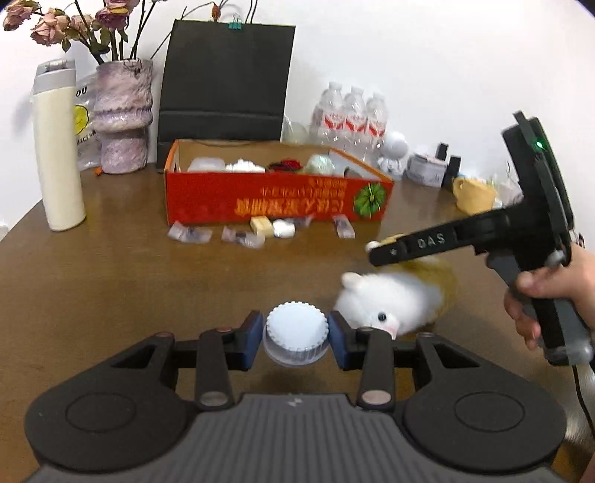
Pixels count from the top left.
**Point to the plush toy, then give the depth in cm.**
<391, 301>, 18.8 centimeters

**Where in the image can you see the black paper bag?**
<223, 78>

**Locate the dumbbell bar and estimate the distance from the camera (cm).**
This photo doesn't show any dumbbell bar.

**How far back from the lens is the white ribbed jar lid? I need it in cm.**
14.4 centimeters

